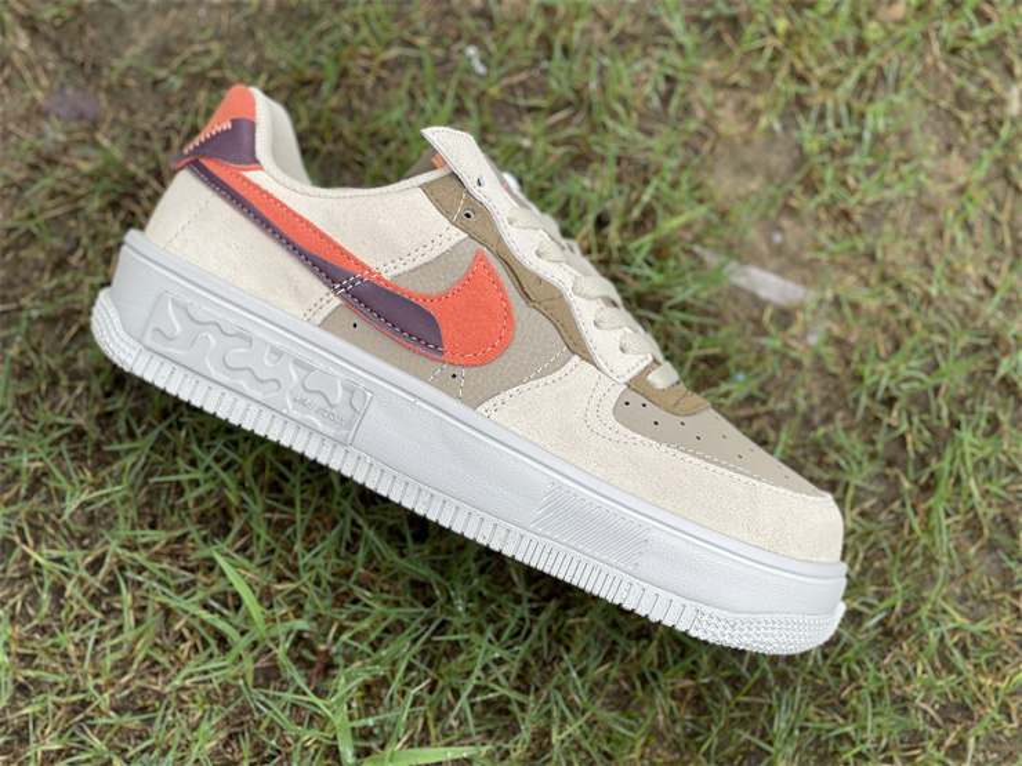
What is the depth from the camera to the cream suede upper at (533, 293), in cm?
66.0
